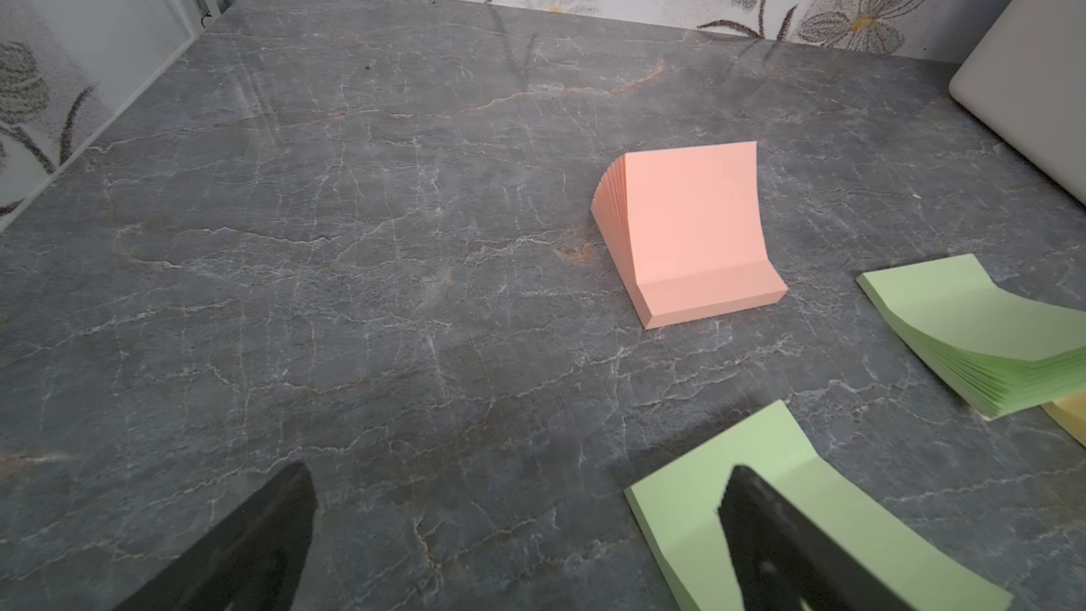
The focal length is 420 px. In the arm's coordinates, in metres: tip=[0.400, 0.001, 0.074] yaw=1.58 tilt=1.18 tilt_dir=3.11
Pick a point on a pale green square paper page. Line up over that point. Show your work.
Pale green square paper page: pixel (675, 498)
Where the gripper would land: (495, 538)
Offset right in the image ~ 0.062 m
Offset up in the image ~ 0.010 m
Image right, in the arm's axes = (cos(yaw), sin(yaw)) = (cos(1.58), sin(1.58)) = (-0.009, 1.000)
Image up, in the arm's axes = (-sin(yaw), cos(yaw)) = (-1.000, -0.009)
Move = offset right * image right + offset up * image up = 0.062 * (-0.009, 1.000) + 0.010 * (-1.000, -0.009) = (-0.011, 0.062) m
New position = tip + move = (0.400, 0.001) + (-0.011, 0.062) = (0.389, 0.063) m
Length of the move = sqrt((-0.011)**2 + 0.062**2) = 0.063 m
Lined up already (within 0.02 m)? 0.063 >= 0.02, so no
